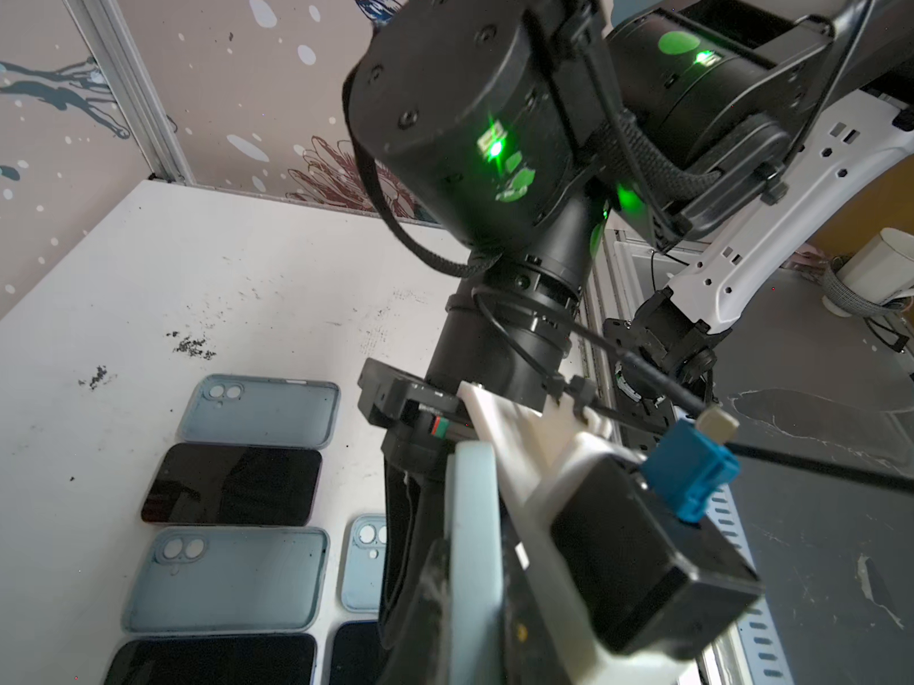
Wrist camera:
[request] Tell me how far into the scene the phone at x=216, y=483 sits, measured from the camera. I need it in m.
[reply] 0.372
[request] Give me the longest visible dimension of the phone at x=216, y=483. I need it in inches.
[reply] 5.8
